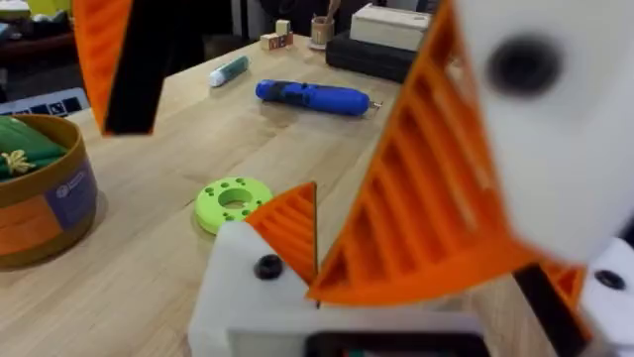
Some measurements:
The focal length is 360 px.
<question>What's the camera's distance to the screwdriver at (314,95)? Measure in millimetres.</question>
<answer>628 millimetres.</answer>
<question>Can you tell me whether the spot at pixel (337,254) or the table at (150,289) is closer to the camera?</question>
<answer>The spot at pixel (337,254).</answer>
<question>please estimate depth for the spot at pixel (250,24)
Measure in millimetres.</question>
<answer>2408 millimetres.</answer>
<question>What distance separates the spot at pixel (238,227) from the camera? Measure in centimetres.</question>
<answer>12.6 centimetres.</answer>
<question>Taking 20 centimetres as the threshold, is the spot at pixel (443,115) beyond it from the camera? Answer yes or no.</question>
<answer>No.</answer>
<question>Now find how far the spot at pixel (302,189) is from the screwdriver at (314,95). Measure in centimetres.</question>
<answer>49.8 centimetres.</answer>
